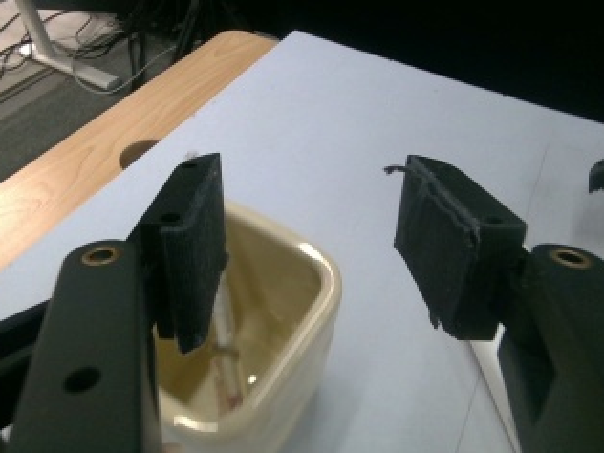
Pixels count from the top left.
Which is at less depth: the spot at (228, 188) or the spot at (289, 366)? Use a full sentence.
Of the spot at (228, 188) and the spot at (289, 366), the one in front from the camera's view is the spot at (289, 366).
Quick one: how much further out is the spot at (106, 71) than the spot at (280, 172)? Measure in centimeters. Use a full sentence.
Measured from the camera, the spot at (106, 71) sits behind the spot at (280, 172) by 123.6 centimeters.
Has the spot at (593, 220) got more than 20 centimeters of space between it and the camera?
Yes
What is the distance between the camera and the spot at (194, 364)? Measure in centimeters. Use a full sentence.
The spot at (194, 364) is at a depth of 23.8 centimeters.
